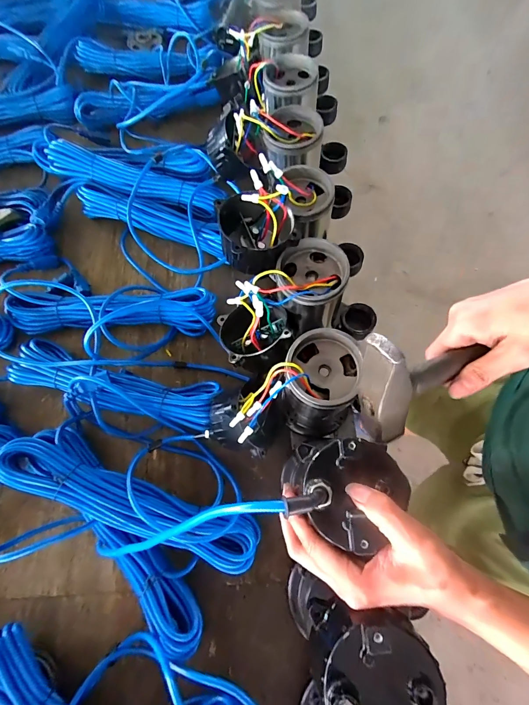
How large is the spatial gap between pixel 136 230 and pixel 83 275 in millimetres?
132

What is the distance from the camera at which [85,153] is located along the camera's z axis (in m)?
0.641

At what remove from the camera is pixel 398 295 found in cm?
163.5

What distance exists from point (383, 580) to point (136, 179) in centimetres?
72.4

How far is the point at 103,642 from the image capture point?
0.437m

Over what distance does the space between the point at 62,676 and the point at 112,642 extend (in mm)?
64

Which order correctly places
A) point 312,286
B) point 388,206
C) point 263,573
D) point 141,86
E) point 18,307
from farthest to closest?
point 388,206
point 141,86
point 18,307
point 263,573
point 312,286

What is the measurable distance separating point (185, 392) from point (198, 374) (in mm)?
59

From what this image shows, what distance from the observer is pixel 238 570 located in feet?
1.365

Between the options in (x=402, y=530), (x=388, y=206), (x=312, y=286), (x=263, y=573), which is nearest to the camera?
(x=402, y=530)

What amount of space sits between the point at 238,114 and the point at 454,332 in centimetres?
46.3

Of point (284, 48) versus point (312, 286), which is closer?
point (312, 286)

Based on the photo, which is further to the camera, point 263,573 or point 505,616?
point 263,573

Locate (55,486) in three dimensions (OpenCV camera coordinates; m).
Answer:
(-0.258, 0.165, 0.411)

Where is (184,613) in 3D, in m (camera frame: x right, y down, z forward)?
(-0.098, 0.321, 0.410)

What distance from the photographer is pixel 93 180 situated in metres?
0.650

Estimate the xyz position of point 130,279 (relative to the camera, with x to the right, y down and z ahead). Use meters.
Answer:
(-0.256, -0.141, 0.641)

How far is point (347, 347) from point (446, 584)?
23.0 centimetres

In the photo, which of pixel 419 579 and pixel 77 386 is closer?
pixel 419 579

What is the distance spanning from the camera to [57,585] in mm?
463

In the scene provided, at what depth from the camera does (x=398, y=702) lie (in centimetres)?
23.5

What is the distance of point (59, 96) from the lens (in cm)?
77.2

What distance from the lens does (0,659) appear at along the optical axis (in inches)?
14.50
